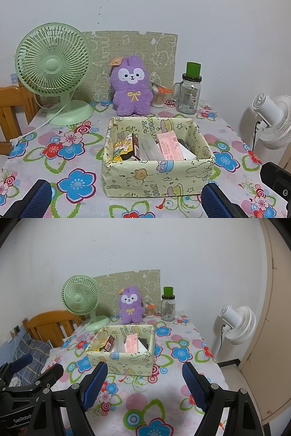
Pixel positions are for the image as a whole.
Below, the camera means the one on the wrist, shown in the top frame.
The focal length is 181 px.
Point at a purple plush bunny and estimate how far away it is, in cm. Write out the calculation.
Position in the image: (130, 86)
Opposite edges: (113, 89), (149, 84)
Apparent size = sqrt((149 - 113)^2 + (89 - 84)^2) = 36 px
Physical size: about 12.7 cm
Depth = focal length * physical size / apparent size = 181 * 12.7 / 36 = 63.9 cm
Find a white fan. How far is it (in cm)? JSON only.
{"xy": [275, 119], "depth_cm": 62.4}
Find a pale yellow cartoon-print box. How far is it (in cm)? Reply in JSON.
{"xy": [158, 172], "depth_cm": 28.5}
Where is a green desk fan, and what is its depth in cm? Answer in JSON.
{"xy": [54, 74], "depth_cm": 43.6}
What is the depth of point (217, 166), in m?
0.403
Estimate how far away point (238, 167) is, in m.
0.392
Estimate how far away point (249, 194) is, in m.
0.318
